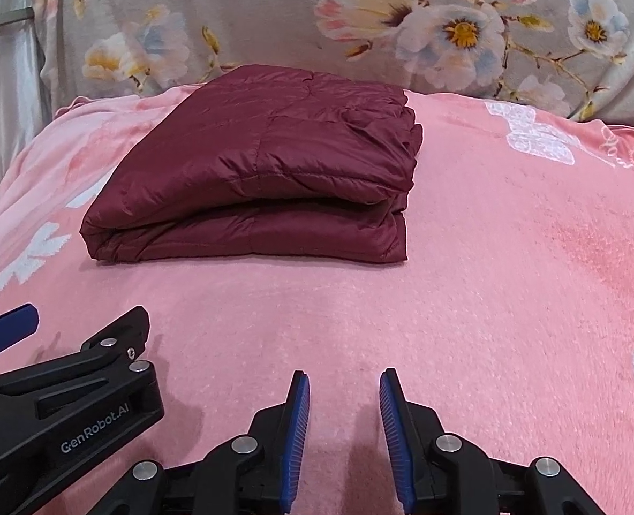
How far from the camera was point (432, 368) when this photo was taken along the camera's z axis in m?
0.140

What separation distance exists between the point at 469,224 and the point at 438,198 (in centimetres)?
4.4

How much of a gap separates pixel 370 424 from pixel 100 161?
0.568 metres

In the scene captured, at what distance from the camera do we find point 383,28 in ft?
1.571

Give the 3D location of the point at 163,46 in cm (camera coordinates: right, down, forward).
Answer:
(-33.3, -46.1, 54.9)

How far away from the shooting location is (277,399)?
5.31 inches

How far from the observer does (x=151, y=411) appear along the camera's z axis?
86 millimetres

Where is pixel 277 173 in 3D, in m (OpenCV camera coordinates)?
(-0.022, -0.048, 0.183)

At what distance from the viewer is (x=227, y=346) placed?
0.527ft

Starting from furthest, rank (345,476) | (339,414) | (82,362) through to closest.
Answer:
1. (339,414)
2. (345,476)
3. (82,362)

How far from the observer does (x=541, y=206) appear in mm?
254

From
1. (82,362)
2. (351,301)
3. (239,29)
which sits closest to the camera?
(82,362)

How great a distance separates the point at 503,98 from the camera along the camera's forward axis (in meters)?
0.561

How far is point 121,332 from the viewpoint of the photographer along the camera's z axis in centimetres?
11.8

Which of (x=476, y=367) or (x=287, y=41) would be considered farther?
(x=287, y=41)

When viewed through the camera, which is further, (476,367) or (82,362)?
(476,367)

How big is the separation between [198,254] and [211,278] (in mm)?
25

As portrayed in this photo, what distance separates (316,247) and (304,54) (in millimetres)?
518

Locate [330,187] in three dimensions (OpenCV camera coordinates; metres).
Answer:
(0.007, -0.039, 0.182)

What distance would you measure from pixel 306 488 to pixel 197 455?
0.159 feet

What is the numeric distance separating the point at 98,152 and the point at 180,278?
435 millimetres

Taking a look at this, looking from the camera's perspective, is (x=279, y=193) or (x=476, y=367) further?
(x=279, y=193)

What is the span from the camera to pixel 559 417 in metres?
0.107
